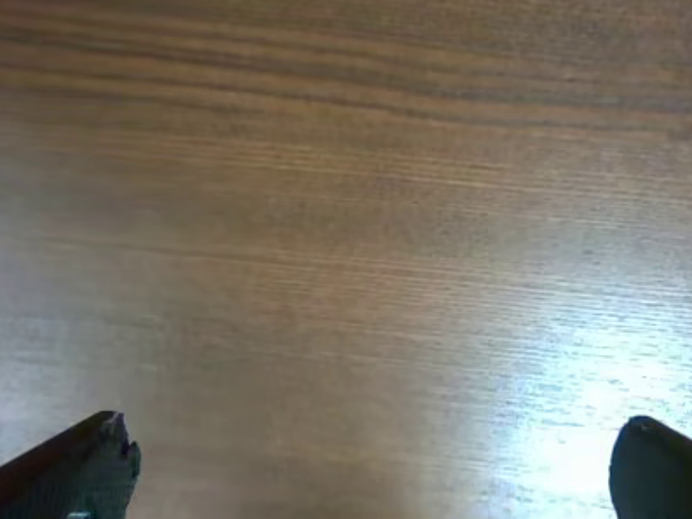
What distance is the point at (413, 471) from the camera at (centimeters)?
30.0 centimetres.
What distance is the point at (541, 131) from the camera at (centimeters)?
23.8 centimetres.
What distance is the point at (438, 479) from the camera at (centimeters)?
30.0 centimetres.
What distance is the point at (223, 67) from the camera at (centimeters)?
24.3 centimetres.
